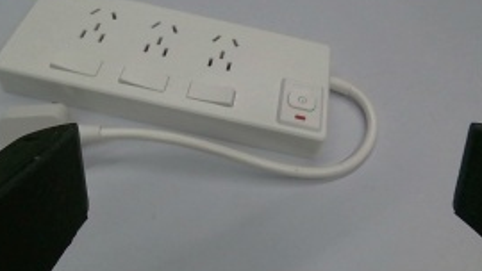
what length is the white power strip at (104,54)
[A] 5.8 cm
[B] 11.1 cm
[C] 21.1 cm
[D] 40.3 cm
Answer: [C]
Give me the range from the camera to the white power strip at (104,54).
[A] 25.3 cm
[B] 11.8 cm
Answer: [A]
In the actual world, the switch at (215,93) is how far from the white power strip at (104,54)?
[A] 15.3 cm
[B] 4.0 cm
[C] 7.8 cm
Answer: [C]
